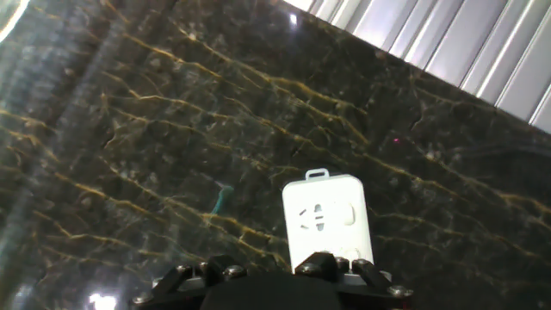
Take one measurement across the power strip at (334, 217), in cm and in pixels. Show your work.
Real span ≈ 7.3 cm
Edge pixels: (285, 224), (366, 213)
Span in pixels = √((366 − 285)² + (224 − 213)²) = 82 px
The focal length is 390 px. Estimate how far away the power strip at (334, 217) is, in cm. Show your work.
Depth = focal length × real span ÷ span in pixels = 390 × 7.3 ÷ 82 = 34.7 cm
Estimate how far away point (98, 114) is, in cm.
37.2
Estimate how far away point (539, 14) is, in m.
0.39
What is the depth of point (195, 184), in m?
0.38
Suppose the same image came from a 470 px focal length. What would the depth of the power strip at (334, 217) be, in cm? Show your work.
Depth = focal length × real span ÷ span in pixels = 470 × 7.3 ÷ 82 = 41.8 cm
